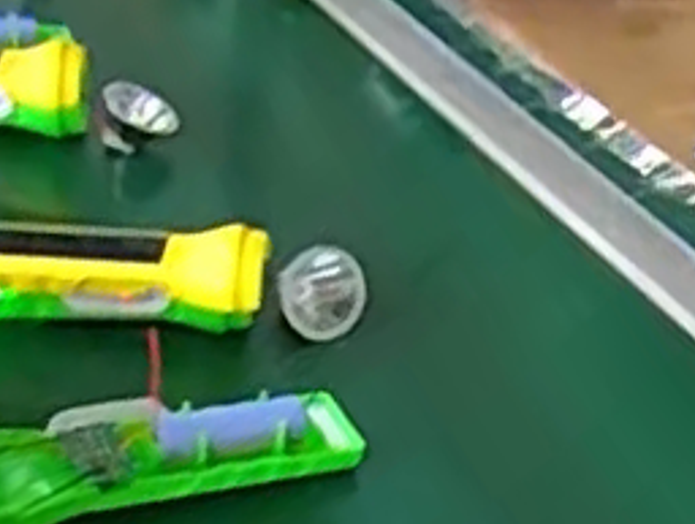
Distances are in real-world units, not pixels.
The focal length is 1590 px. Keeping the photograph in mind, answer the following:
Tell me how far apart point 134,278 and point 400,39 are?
38.5 centimetres

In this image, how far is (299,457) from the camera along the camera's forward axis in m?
0.685

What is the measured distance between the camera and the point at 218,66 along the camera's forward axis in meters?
1.263

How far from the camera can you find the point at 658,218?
35.73 inches

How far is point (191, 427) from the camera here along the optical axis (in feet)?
2.210

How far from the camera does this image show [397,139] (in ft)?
4.167

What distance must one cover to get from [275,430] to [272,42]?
0.641 metres

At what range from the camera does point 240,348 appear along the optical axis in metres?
0.786

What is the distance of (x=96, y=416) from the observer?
2.228 ft

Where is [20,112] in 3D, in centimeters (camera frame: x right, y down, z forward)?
(-18.9, -8.6, 92.4)

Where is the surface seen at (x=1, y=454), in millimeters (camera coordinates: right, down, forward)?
(-142, 79, 653)

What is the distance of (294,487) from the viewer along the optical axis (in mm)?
722

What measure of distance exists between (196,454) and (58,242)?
14.6 cm

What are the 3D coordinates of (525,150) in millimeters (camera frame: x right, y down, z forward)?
(105, -66, 942)

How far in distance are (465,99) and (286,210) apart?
0.287 m

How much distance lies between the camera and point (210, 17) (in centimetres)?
127.1

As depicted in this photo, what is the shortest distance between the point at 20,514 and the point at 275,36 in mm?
710
